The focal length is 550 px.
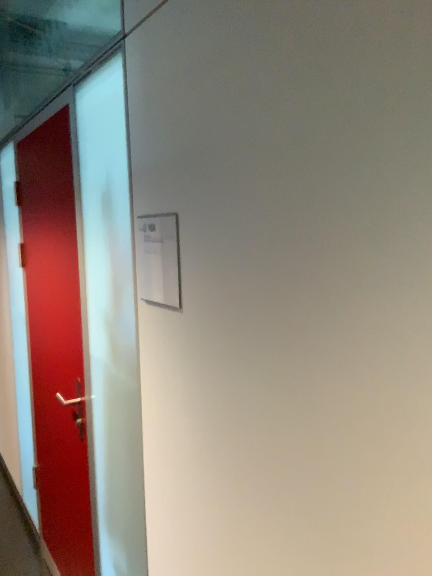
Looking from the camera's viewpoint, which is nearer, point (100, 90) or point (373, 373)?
point (373, 373)

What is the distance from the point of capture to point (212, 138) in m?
1.03

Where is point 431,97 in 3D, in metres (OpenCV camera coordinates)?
(0.24, -0.21, 0.60)

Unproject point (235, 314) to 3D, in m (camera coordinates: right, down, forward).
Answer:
(0.04, 0.05, 1.01)

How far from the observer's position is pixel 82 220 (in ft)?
5.87

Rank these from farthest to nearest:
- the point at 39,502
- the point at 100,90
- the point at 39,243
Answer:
the point at 39,502, the point at 39,243, the point at 100,90

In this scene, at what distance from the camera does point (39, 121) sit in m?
2.30

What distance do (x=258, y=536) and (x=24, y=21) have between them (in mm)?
3333

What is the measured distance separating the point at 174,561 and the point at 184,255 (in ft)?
2.54

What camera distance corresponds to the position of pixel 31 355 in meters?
2.76

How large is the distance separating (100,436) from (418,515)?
4.30 ft

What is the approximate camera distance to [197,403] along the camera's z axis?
1181 millimetres

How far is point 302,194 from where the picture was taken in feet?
2.68

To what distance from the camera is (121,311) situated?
5.15ft

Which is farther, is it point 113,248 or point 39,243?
point 39,243

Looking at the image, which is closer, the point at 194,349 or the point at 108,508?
the point at 194,349

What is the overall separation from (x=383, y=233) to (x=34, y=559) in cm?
283

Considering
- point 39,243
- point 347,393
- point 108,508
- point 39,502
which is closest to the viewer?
point 347,393

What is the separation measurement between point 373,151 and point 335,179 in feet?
0.25

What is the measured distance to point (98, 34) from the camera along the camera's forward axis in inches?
130

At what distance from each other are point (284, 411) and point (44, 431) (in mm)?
1892

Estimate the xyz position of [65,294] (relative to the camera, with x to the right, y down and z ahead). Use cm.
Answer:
(-58, 2, 213)

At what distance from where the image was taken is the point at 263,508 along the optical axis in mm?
980
